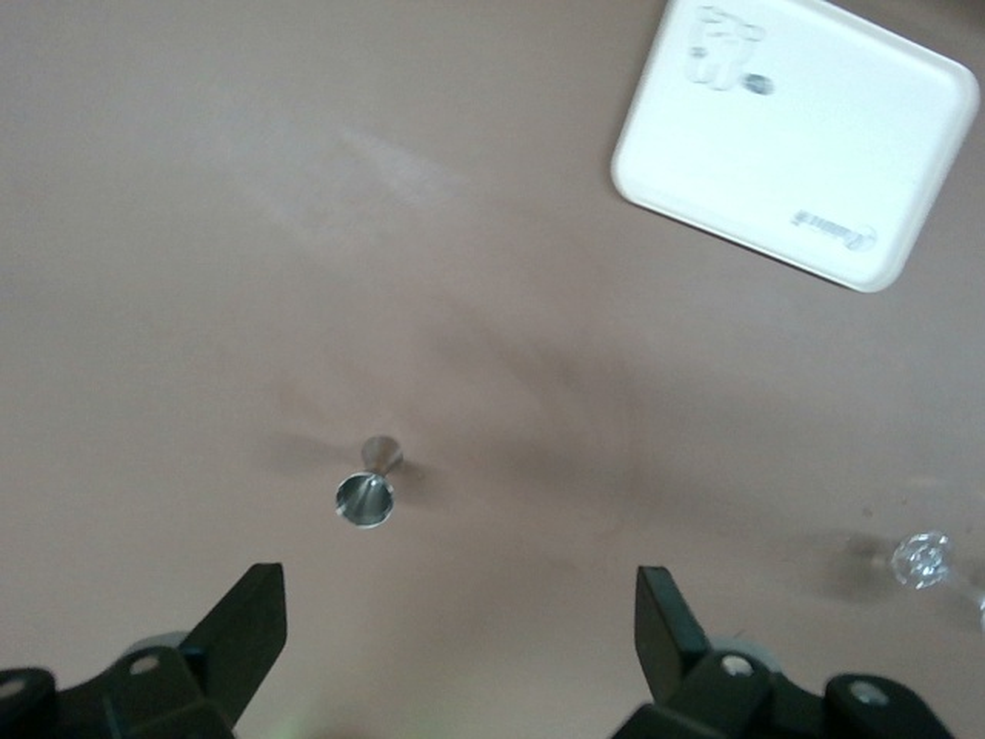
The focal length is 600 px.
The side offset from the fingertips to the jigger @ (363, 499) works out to 100 mm to the left.
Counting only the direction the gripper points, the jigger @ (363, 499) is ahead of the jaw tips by 323 mm.
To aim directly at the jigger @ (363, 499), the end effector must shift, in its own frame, down.
